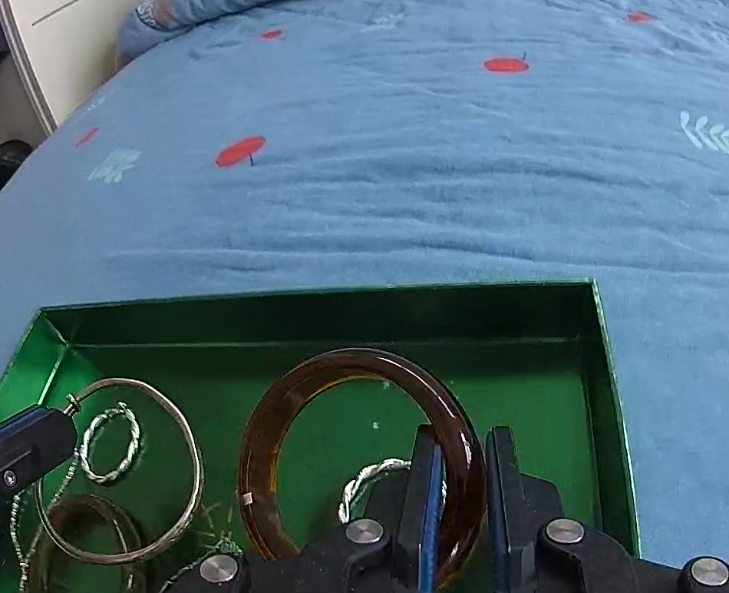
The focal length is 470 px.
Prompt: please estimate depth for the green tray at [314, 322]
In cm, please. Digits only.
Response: 19.7

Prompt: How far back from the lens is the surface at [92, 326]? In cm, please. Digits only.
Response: 23.4

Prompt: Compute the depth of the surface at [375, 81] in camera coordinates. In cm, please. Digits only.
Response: 41.8

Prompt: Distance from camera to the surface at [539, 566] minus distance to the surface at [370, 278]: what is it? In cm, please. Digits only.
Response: -17.2

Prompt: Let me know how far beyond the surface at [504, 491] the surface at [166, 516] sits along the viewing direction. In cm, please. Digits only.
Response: 8.9

